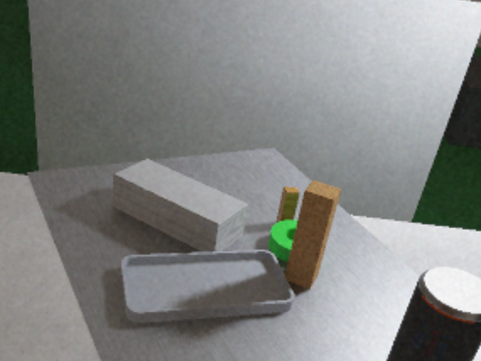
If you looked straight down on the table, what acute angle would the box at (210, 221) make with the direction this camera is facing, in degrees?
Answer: approx. 62°
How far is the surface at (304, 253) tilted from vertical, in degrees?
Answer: approx. 0°
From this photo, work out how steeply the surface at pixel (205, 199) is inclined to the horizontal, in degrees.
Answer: approx. 0°
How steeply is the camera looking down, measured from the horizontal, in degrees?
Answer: approx. 28°
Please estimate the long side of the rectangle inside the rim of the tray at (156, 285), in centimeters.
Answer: approx. 16.8 centimetres
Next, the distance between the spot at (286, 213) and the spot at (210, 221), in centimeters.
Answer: approx. 12.5 centimetres
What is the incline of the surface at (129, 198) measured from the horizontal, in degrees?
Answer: approx. 90°
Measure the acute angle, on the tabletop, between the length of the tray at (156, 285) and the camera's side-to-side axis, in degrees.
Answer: approx. 15°
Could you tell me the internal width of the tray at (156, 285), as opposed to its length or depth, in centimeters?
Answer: approx. 8.6 centimetres
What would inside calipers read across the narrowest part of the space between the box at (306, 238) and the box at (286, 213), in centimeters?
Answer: approx. 8.1 centimetres
